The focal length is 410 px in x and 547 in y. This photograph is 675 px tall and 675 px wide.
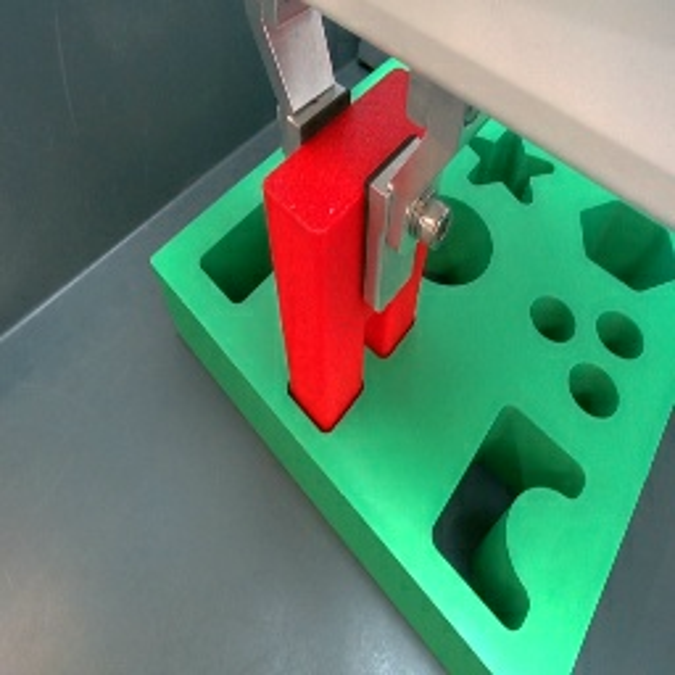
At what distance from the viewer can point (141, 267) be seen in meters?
0.285

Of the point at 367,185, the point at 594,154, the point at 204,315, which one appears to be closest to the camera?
the point at 594,154

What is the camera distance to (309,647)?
186 mm

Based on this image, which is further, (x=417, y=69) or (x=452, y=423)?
(x=452, y=423)

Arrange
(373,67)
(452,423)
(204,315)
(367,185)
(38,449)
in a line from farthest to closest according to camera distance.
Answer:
(373,67)
(38,449)
(204,315)
(452,423)
(367,185)

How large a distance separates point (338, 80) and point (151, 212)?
0.652 ft

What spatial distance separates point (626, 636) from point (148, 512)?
0.234 metres

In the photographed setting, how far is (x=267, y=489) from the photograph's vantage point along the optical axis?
0.713 ft

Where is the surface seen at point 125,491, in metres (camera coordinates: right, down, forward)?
(-0.109, 0.061, 0.217)

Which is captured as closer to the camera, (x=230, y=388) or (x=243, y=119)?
(x=230, y=388)

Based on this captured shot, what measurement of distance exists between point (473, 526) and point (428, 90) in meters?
0.168

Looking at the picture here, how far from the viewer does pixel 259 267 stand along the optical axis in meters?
0.266

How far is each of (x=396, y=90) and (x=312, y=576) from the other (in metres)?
0.164

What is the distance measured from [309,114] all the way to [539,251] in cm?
15.4

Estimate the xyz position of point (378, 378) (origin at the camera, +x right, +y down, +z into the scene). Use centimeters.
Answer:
(2.2, 1.4, 19.0)

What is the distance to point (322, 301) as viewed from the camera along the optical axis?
13.0 centimetres

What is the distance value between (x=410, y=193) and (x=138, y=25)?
0.219m

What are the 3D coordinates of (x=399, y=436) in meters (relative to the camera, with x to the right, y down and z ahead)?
(0.030, 0.032, 0.177)

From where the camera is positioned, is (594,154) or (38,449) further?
(38,449)

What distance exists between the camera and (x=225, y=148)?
33.1cm

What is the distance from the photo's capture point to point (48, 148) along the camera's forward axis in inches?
9.49

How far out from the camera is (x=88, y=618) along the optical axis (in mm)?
190

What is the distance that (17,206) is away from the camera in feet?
0.794
